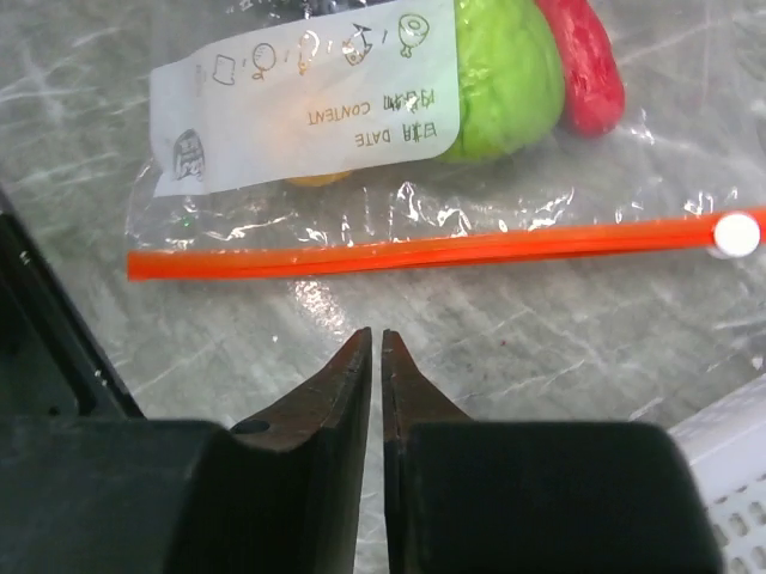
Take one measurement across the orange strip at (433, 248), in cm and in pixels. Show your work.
Actual size: about 24.1 cm
Edges: (127, 269), (712, 230)
Size in pixels = sqrt((712 - 127)^2 + (269 - 230)^2) = 586 px
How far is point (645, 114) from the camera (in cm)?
21.1
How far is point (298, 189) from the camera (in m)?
0.231
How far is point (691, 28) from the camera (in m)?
0.209
